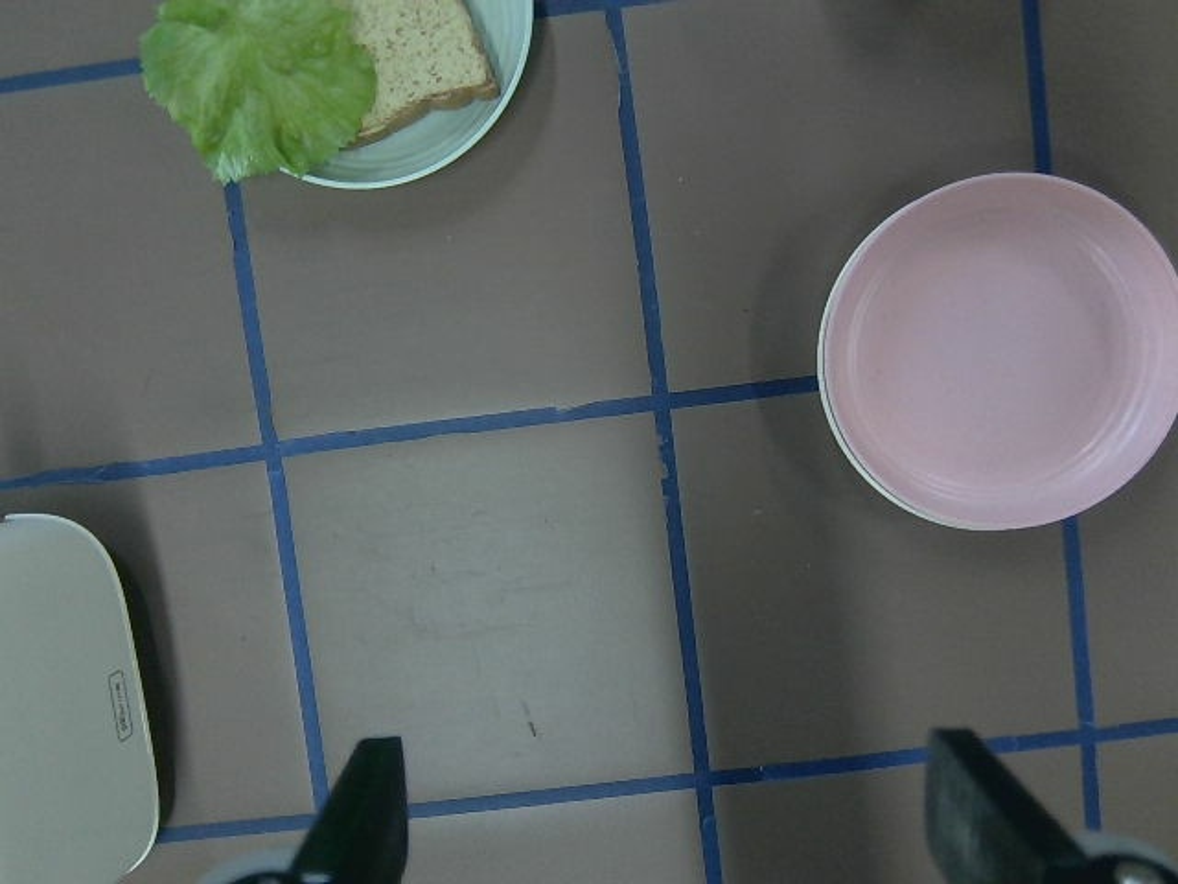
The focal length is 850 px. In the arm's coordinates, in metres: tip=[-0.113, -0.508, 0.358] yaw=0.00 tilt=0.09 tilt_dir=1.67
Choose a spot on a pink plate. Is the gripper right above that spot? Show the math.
Pink plate: pixel (1000, 336)
Going straight down, the gripper lands at: (625, 521)
Offset right in the image ≈ 0.228 m
Offset up in the image ≈ 0.108 m
Image right, in the arm's axes = (cos(yaw), sin(yaw)) = (cos(0.00), sin(0.00)) = (1.000, 0.000)
Image up, in the arm's axes = (-sin(yaw), cos(yaw)) = (0.000, 1.000)
Move = offset right × image right + offset up × image up = 0.228 × (1.000, 0.000) + 0.108 × (0.000, 1.000) = (0.228, 0.108) m
Target = tip + move = (-0.113, -0.508) + (0.228, 0.108) = (0.115, -0.400) m
Length of the move = √(0.228² + 0.108²) = 0.252 m
Lined up (within 0.02 m)? 0.252 ≥ 0.02, so no
